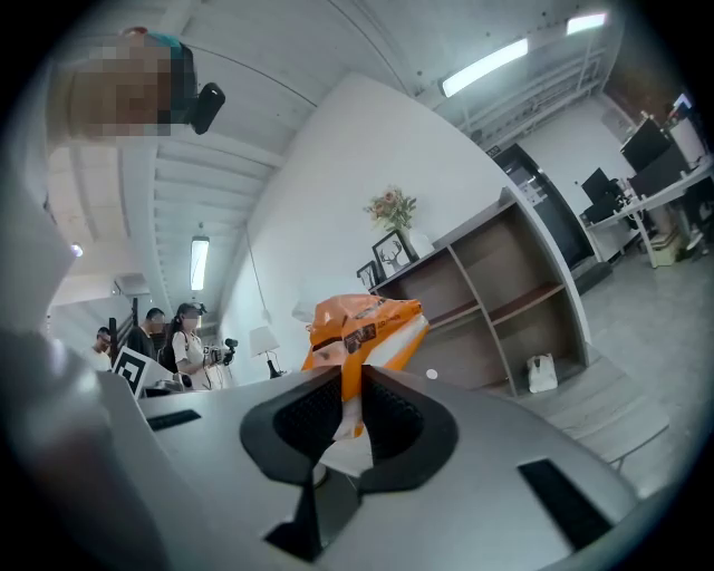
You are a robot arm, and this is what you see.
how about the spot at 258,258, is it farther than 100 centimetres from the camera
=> yep
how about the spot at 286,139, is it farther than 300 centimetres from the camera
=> nope
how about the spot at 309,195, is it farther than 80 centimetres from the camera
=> yep
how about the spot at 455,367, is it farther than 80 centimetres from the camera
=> nope
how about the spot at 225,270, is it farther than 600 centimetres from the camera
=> nope
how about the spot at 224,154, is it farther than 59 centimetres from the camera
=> yep
